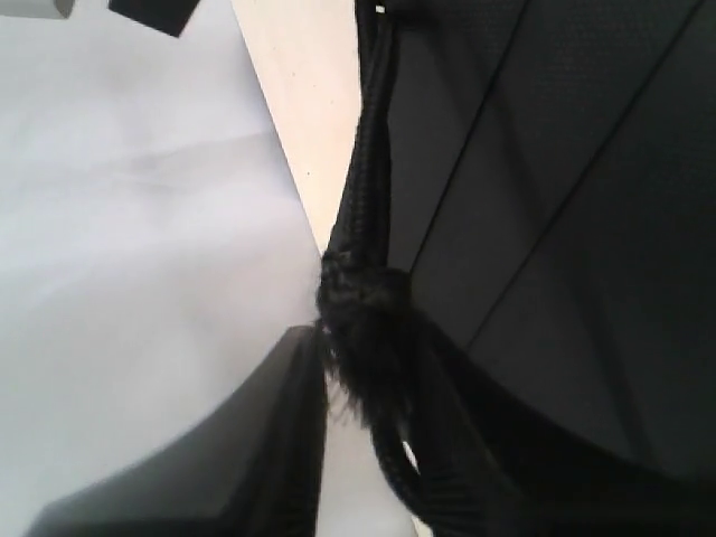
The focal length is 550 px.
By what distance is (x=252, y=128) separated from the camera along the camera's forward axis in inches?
17.76

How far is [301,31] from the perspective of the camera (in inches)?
14.36

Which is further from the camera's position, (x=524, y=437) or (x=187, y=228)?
(x=187, y=228)

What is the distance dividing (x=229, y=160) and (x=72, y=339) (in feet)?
0.561

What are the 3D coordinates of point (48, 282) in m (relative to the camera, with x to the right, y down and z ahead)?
(-0.201, 0.025, 0.364)

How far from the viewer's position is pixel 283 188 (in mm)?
451

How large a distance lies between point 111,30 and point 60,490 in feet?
1.047

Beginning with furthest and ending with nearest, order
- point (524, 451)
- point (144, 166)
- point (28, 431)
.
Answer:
point (144, 166) > point (28, 431) > point (524, 451)

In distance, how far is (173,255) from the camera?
402 mm

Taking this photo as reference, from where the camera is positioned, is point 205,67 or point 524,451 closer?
point 524,451

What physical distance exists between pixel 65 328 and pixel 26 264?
0.048 metres

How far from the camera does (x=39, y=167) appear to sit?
0.376 metres

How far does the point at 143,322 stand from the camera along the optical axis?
384mm

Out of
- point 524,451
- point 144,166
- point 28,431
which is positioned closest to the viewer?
point 524,451

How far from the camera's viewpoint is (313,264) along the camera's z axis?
44.9 cm

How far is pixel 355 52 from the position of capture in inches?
12.48

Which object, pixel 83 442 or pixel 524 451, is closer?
pixel 524 451

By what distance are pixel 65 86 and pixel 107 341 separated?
18.2 cm

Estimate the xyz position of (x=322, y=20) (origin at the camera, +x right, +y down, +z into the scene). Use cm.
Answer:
(-2.0, -13.6, 33.7)

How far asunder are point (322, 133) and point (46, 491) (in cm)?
28.5

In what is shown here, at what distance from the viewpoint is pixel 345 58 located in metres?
0.329

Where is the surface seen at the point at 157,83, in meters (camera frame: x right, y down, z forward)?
(-0.151, -0.122, 0.423)

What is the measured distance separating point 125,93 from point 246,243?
0.141m
